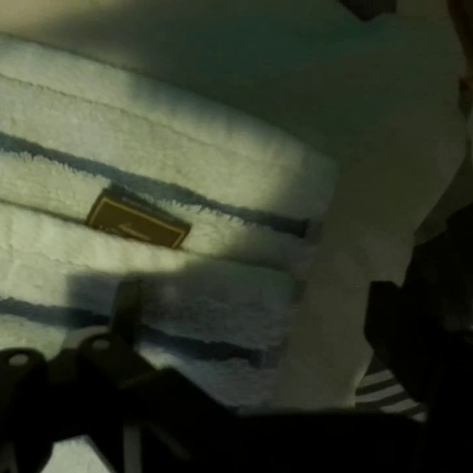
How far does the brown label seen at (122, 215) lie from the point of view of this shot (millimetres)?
159

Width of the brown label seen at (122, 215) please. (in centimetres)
1.3

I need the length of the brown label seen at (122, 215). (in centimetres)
3.2

